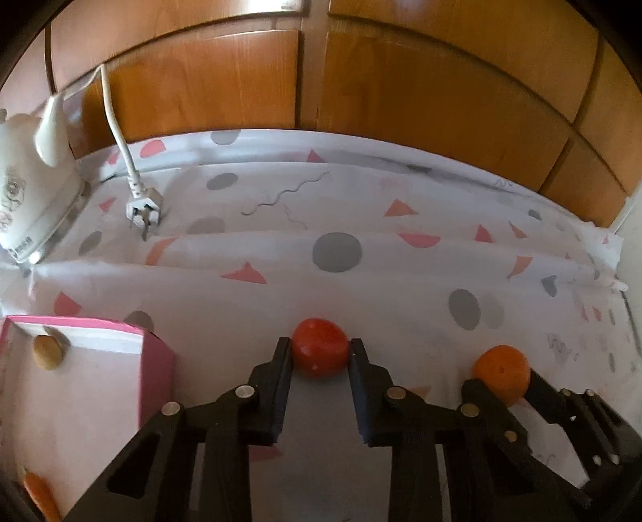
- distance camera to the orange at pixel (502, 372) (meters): 0.10
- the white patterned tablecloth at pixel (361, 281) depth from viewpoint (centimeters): 15
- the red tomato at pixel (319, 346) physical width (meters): 0.03
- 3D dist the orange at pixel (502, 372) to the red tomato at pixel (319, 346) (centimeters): 10
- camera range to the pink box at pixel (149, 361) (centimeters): 8
